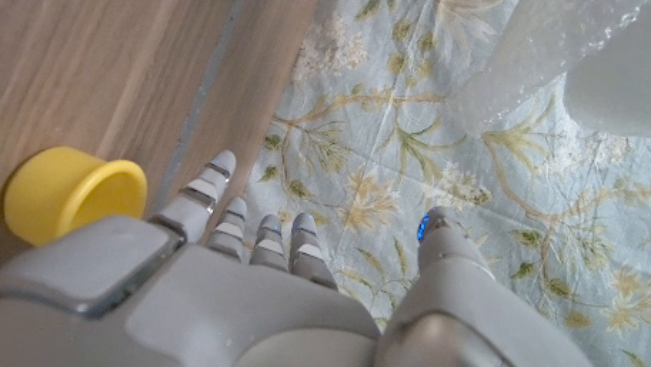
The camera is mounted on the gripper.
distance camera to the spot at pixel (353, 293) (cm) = 53.1
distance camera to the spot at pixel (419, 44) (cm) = 53.5
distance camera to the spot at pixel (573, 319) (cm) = 53.3
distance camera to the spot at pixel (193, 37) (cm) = 22.5
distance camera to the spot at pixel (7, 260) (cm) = 13.6
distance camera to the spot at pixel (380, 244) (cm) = 53.2
